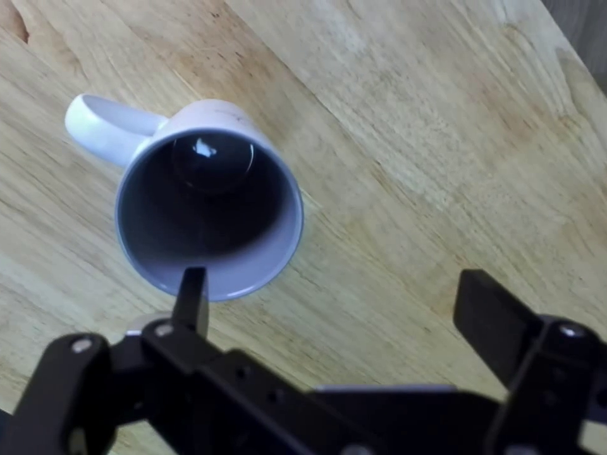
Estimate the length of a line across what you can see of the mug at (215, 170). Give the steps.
True span ≈ 7.4 cm
Opposite edges: (115, 217), (271, 144)
Apparent span = √((271 - 115)² + (217 - 144)²) = 172 px
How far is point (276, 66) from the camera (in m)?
0.304
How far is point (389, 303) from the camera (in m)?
0.388
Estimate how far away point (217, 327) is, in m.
0.391
